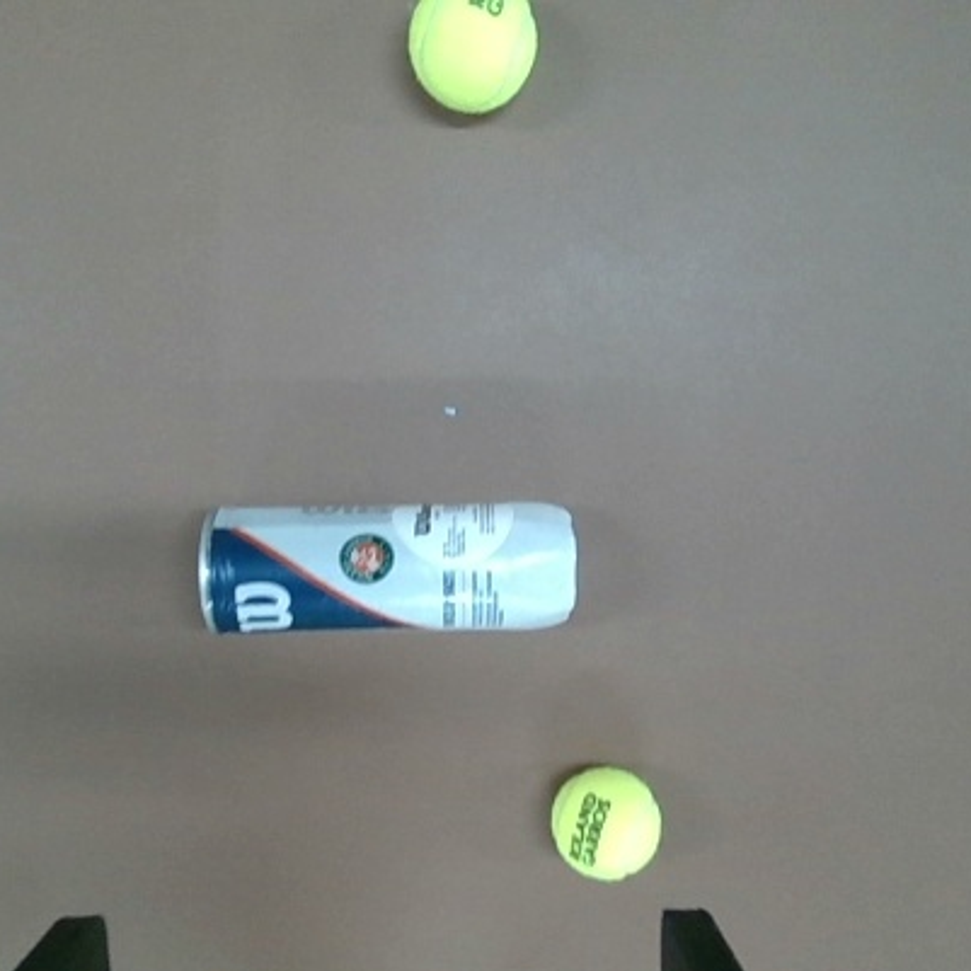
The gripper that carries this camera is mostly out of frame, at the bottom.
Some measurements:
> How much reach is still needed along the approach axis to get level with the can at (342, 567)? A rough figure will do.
36 cm
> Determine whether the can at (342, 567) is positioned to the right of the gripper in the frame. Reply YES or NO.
NO
